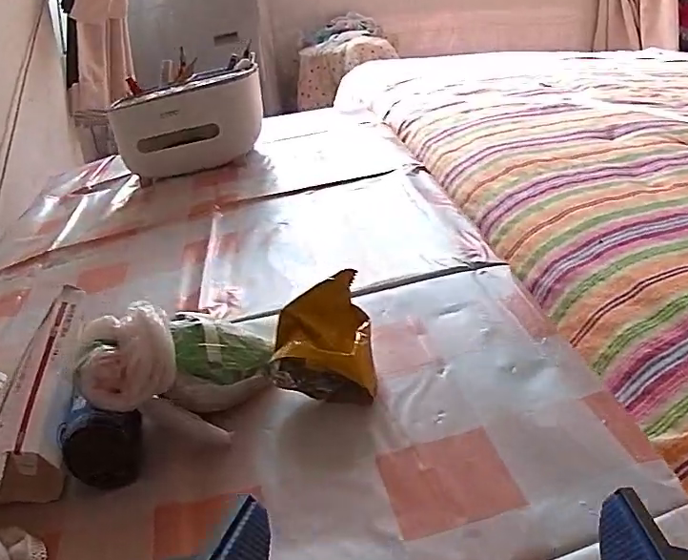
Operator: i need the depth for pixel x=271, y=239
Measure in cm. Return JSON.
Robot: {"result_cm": 52.6}
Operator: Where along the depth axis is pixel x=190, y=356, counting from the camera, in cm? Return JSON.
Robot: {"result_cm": 29.4}
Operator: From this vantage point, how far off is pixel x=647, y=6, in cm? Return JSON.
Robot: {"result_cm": 227.4}
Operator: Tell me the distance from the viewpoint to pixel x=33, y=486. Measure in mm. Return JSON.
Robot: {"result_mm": 267}
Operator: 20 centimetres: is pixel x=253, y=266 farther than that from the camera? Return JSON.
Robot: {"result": true}
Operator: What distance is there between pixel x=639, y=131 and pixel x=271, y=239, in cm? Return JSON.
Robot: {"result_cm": 49.4}
